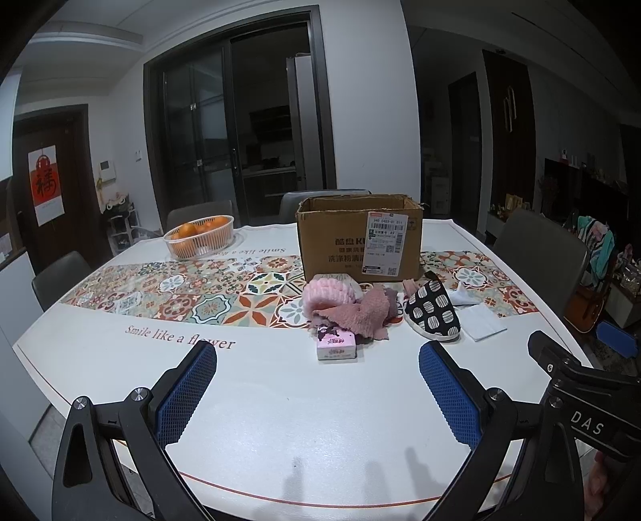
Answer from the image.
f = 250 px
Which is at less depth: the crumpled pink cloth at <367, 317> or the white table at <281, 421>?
white table

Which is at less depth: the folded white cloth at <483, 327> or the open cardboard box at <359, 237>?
folded white cloth

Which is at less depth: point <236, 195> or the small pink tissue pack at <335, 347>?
small pink tissue pack at <335, 347>

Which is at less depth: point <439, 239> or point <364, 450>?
point <364, 450>

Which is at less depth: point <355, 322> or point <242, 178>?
point <355, 322>

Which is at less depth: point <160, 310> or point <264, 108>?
point <160, 310>

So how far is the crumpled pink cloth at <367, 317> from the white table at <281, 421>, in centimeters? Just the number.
18.3

